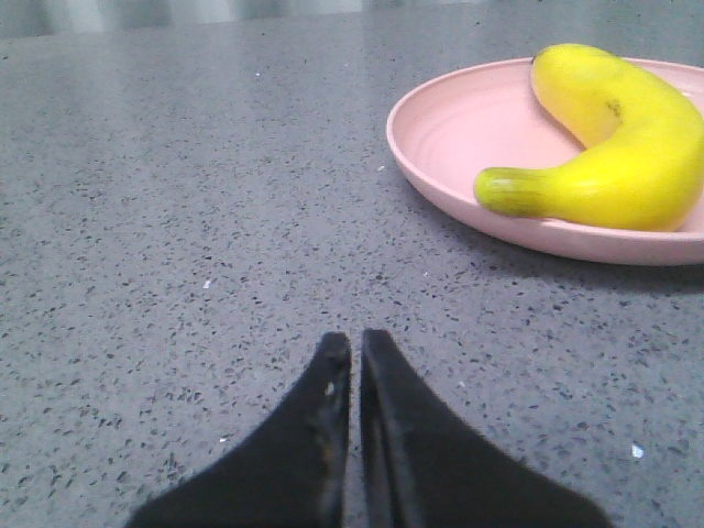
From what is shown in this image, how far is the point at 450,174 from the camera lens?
0.27 meters

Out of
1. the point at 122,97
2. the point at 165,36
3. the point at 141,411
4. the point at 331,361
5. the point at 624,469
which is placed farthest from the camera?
the point at 165,36

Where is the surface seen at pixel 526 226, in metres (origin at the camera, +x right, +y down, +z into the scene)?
(0.061, -0.006, 0.192)

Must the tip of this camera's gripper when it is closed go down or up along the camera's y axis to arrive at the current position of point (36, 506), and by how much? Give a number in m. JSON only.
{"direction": "down", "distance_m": 0.036}

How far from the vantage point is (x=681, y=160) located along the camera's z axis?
192 mm

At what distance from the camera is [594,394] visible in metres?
0.16

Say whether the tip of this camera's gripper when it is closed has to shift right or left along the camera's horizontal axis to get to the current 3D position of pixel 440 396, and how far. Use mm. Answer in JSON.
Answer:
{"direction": "right", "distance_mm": 27}

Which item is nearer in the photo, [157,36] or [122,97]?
[122,97]

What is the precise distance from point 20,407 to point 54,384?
11 mm

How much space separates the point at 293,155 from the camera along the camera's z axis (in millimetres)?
312

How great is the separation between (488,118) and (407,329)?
6.90 inches

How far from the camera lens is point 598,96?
0.25 metres

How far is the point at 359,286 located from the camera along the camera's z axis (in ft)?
0.69

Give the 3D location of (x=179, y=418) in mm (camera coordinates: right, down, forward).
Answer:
(-52, 53, 163)

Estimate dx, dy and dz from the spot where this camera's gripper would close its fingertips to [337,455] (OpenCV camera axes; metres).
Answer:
(-0.002, -0.006, -0.049)

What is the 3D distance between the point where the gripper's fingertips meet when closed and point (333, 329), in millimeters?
75

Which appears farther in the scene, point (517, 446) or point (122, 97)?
point (122, 97)

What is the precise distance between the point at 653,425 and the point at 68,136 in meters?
0.35

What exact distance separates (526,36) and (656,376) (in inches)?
16.26

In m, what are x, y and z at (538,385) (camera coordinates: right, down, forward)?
(0.057, 0.044, 0.167)

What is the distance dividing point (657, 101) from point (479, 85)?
0.12 m

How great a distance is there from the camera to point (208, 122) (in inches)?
14.23

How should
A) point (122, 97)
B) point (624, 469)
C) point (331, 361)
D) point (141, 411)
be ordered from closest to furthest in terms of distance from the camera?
point (331, 361) → point (624, 469) → point (141, 411) → point (122, 97)

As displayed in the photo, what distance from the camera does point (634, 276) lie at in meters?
0.21

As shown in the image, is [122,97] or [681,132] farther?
[122,97]

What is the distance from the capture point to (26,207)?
0.904 feet

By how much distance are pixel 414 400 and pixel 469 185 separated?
0.626 ft
